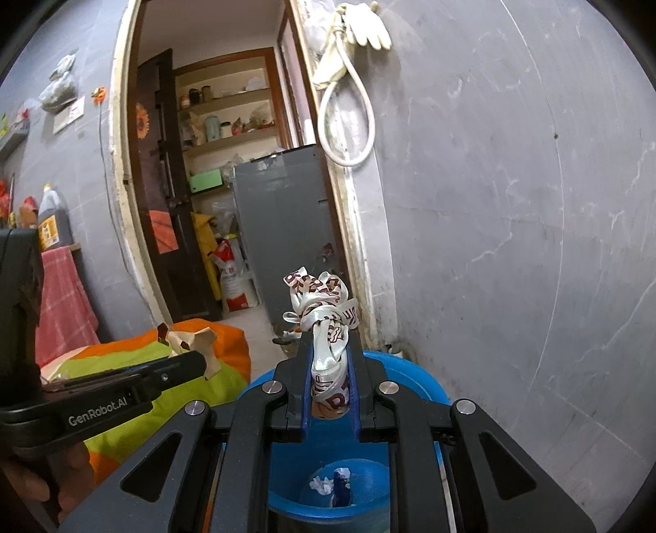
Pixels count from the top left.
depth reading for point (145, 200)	0.708 m
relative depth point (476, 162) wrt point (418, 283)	-0.349 m
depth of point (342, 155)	0.746 m
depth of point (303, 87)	1.309 m
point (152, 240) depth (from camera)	0.738 m
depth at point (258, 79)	1.616 m
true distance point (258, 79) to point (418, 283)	2.070 m
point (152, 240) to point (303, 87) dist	1.314 m
